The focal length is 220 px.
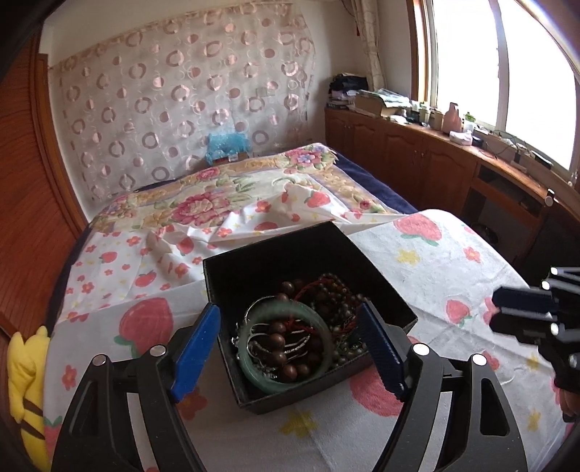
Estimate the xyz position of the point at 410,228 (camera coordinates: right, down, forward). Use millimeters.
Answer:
(178, -27, 293)

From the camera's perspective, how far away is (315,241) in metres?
0.214

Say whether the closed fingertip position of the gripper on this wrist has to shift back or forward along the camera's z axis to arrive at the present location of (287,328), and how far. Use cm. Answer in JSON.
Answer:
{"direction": "forward", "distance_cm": 4.1}

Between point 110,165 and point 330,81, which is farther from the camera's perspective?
point 330,81

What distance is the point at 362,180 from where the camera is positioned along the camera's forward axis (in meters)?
1.016

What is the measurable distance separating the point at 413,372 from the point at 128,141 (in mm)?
2081

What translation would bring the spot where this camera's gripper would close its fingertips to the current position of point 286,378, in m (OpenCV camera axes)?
(-0.002, 0.060, 0.011)

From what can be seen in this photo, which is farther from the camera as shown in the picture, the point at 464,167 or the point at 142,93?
the point at 142,93

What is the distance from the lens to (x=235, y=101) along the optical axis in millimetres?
1554

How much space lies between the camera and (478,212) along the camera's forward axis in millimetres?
1123

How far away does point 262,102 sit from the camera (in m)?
1.625

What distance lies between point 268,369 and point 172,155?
6.416 feet

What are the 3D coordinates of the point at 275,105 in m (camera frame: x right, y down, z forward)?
(-0.125, -1.241, 1.669)

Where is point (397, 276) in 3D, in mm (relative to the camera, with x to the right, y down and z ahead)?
(122, 33, 231)

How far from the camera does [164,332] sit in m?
0.190

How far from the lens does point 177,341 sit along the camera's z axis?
0.080m

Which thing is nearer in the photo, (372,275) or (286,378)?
(286,378)

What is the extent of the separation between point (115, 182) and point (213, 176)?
1186mm

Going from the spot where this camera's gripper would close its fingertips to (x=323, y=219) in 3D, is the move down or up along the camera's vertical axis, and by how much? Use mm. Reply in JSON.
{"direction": "up", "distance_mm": 120}

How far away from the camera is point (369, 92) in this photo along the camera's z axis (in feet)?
4.243

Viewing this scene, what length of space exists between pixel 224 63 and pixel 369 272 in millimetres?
1964

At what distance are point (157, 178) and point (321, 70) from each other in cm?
178.8

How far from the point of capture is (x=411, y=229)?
0.291 meters

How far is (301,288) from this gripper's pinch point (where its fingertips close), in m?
0.072

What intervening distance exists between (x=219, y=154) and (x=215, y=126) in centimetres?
26.2

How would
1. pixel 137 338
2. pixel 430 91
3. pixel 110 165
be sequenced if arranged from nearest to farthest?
pixel 137 338 < pixel 430 91 < pixel 110 165

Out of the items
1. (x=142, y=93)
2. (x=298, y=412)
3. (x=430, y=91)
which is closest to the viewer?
(x=298, y=412)
